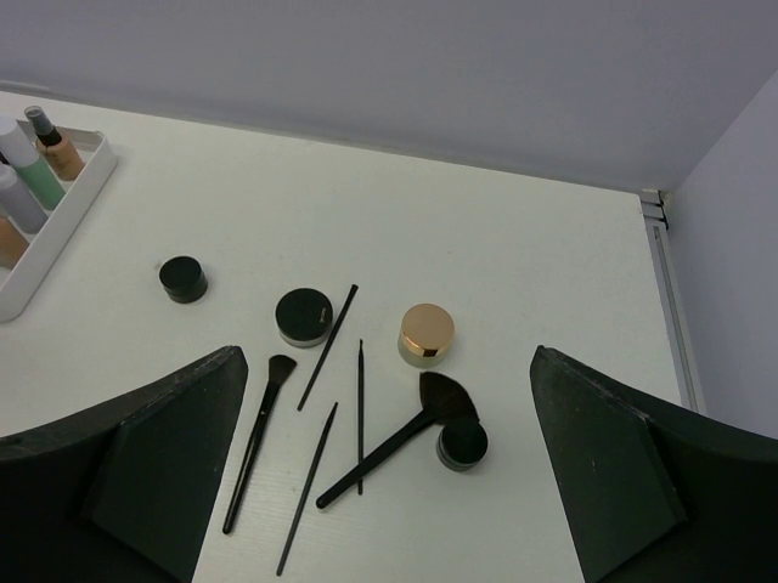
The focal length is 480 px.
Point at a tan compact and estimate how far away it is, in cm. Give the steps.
Position in the image: (426, 339)
Edges: (415, 366), (435, 305)
Span in the image = sqrt((435 - 415)^2 + (366 - 305)^2) = 64 px
True span ≈ 6.8 cm
Distance from the camera = focal length * true span / span in the image = 480 * 6.8 / 64 = 51.0 cm
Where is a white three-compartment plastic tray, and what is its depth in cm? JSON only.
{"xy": [20, 282], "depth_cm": 50.5}
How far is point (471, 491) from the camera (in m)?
0.456
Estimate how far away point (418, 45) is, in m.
0.584
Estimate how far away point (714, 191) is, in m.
0.623
